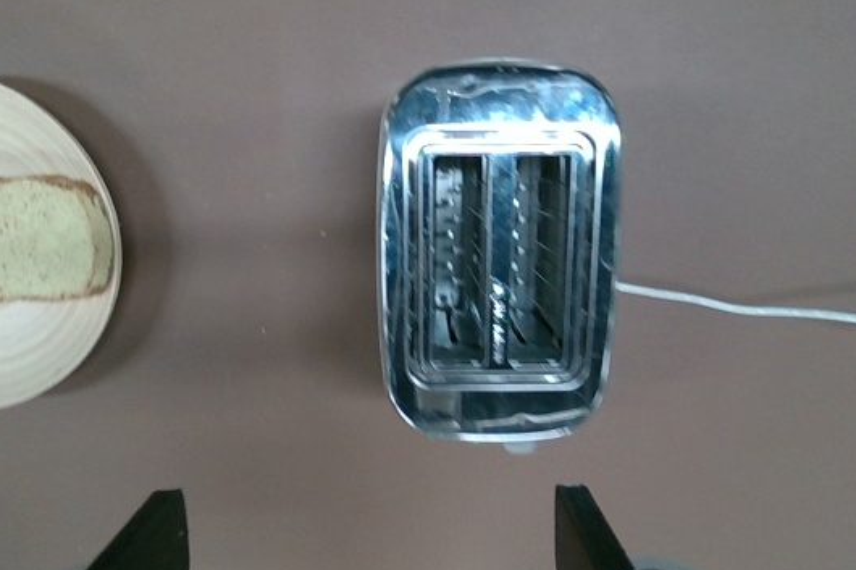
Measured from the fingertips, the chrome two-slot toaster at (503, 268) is 10 in away.
